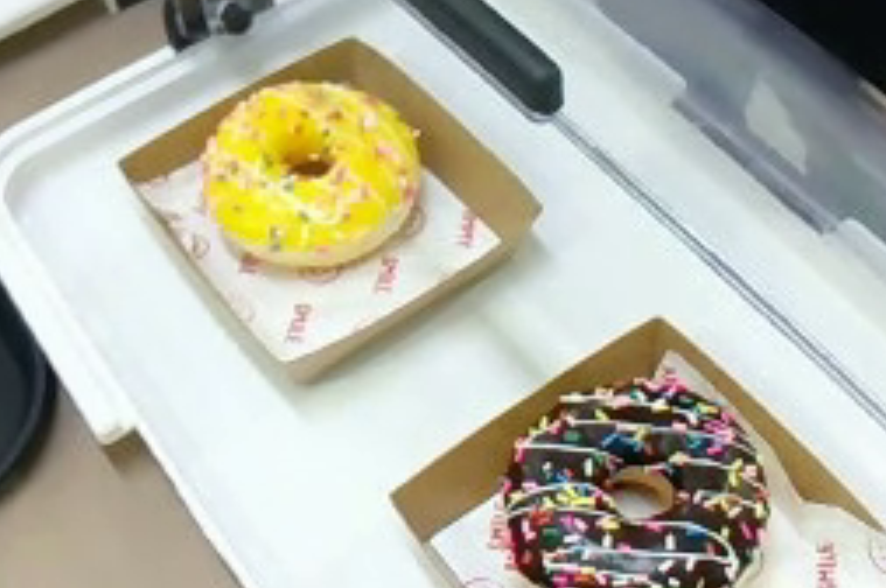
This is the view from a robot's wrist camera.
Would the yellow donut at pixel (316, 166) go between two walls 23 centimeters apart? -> yes
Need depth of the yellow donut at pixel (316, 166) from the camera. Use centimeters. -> ~55.2 centimeters
